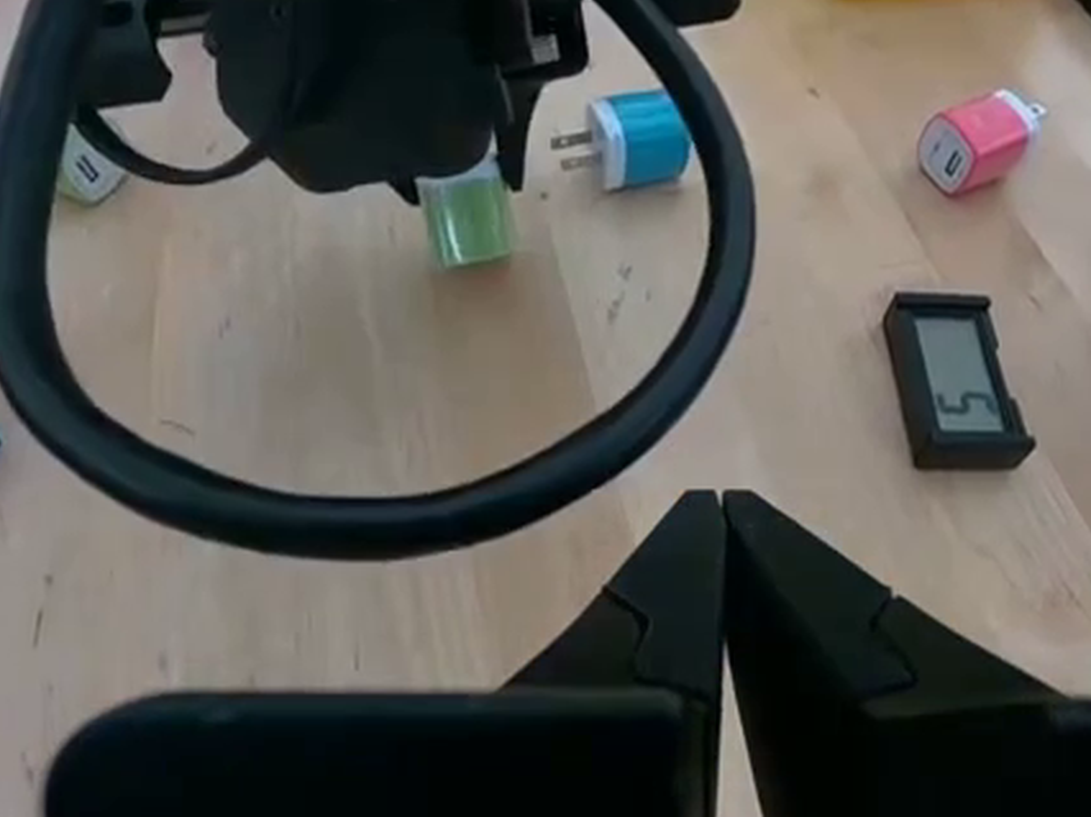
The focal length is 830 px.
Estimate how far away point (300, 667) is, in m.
0.22
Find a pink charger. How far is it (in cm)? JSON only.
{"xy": [979, 142], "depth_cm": 32.1}
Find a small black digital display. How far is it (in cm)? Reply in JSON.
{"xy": [959, 377], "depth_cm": 27.5}
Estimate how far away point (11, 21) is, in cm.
36.7
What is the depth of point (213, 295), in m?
0.29
